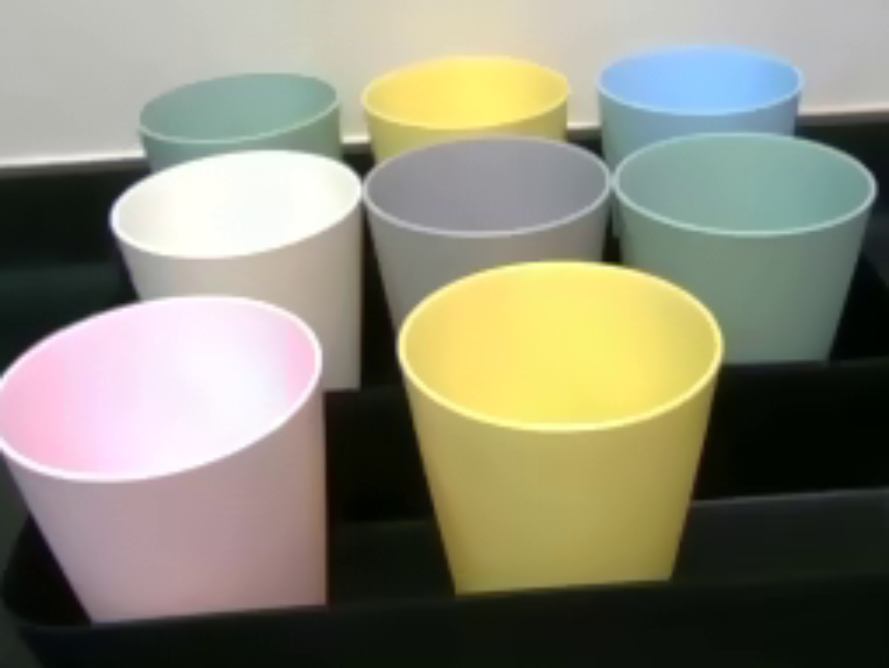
If the grey cup near [477, 201] were nudged slightly rightward in the image, would it get farther sideways from the back green cup near [740, 201]?
no
With the least rotation, the arm should get the blue cup near [740, 78] off the edge of the image. Should the camera yaw left or right?
left
Which would a tape measure from the camera show a smaller reading for, the pink cup near [155, 407] or the blue cup near [740, 78]?
the pink cup
In the camera image, is it false that the pink cup near [155, 407] isn't on the back green cup near [740, 201]'s right?
no
If this scene were split into depth-ordered layers for compositing, would the layer for the blue cup near [740, 78] sit above the layer for the pink cup near [155, 407]?
no
